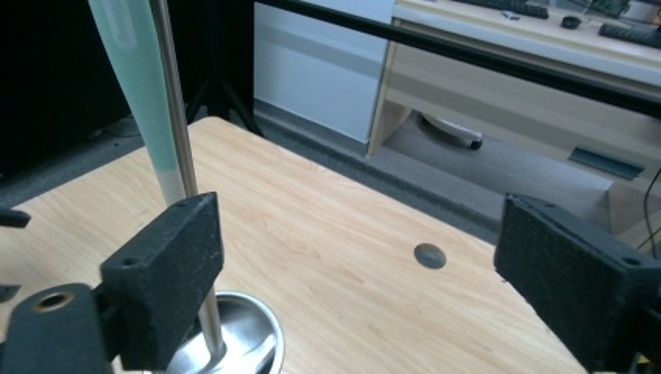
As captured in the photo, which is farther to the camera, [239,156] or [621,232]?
[621,232]

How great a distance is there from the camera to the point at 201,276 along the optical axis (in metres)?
0.086

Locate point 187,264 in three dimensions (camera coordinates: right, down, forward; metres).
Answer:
(-0.033, 0.018, 0.078)

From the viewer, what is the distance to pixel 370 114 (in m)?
1.630

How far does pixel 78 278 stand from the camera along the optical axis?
424mm

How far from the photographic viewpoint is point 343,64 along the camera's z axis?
5.137 feet

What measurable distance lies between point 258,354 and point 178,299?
0.344 metres

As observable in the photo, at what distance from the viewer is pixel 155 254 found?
6.6 centimetres

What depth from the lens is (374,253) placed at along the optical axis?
50.8cm

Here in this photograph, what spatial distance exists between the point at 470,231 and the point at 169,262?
1.516 meters

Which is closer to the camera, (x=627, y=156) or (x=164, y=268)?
(x=164, y=268)

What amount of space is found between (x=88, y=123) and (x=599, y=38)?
208.3 centimetres

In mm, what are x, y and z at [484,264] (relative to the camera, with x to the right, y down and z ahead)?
(235, 118, 514)

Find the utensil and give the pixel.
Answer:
(141, 77)

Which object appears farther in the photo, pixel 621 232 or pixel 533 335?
pixel 621 232

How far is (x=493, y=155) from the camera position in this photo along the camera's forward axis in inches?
75.84

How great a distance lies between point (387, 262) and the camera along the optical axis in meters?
0.497

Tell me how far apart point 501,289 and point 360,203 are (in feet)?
0.817
